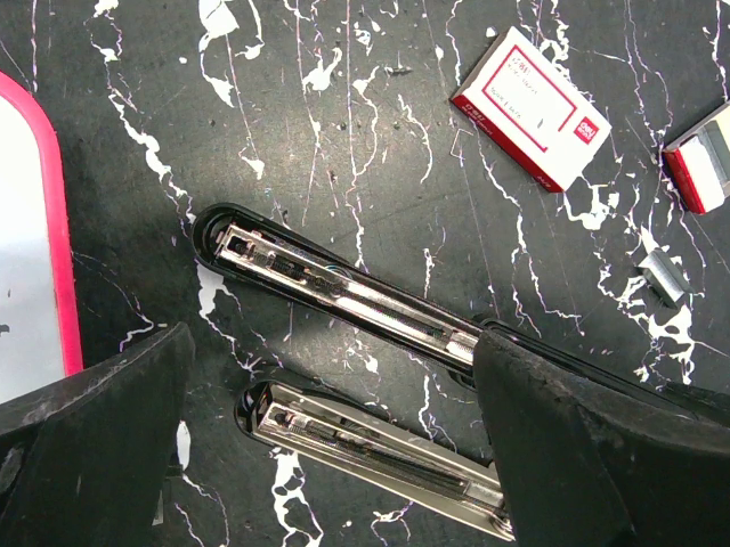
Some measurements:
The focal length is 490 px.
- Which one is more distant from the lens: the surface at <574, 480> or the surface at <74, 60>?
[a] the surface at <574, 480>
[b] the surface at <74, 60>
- [b]
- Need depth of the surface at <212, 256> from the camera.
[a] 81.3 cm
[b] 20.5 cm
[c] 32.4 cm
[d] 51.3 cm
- [b]
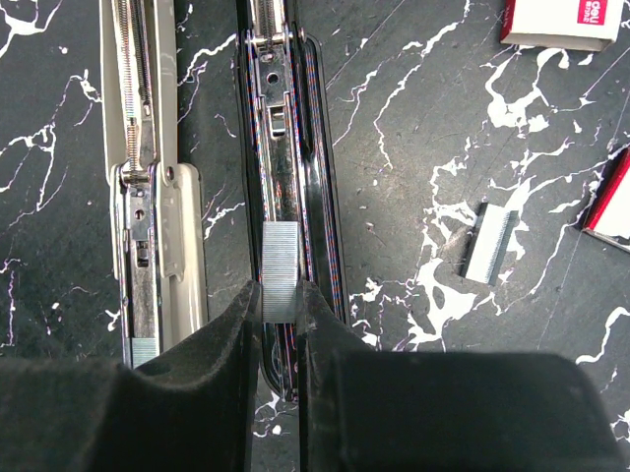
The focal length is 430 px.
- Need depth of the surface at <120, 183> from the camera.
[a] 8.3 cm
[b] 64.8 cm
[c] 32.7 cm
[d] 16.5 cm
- [d]
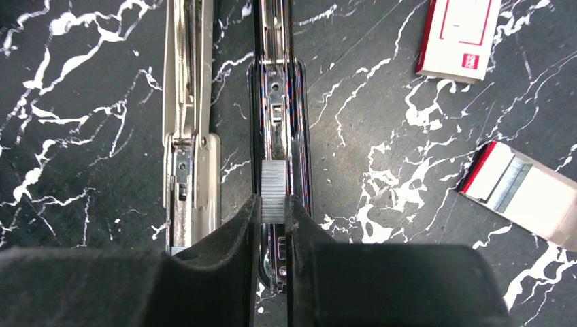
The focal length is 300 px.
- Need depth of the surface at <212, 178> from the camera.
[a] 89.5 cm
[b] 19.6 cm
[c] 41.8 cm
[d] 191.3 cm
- [b]
